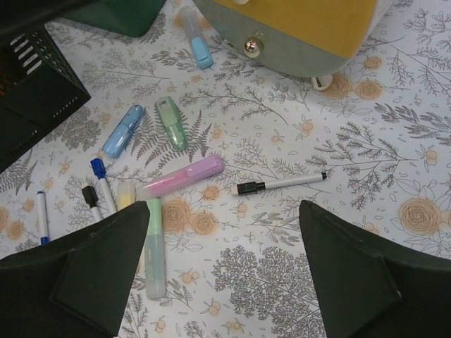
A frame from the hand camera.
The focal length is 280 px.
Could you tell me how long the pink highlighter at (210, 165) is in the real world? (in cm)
It's about 11.9 cm long.
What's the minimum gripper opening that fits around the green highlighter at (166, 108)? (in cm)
I'd estimate 2.4 cm.
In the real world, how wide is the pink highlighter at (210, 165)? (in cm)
About 2.3 cm, judging by the image.
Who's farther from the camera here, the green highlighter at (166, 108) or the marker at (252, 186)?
Probably the green highlighter.
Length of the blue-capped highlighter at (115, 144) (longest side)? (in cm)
It's 8.6 cm long.
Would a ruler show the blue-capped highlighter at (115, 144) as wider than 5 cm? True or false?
false
